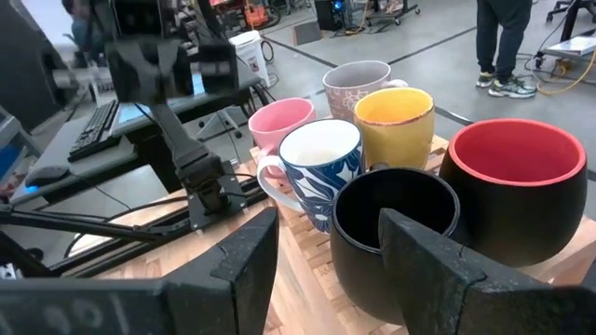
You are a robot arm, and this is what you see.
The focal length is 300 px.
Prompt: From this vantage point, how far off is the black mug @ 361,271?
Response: 20.5 cm.

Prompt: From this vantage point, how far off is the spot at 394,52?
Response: 342.3 cm.

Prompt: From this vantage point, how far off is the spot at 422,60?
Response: 318.0 cm.

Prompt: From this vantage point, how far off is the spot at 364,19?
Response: 435.4 cm.

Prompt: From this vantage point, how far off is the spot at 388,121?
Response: 37.0 cm.

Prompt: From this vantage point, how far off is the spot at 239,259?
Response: 6.8 cm.

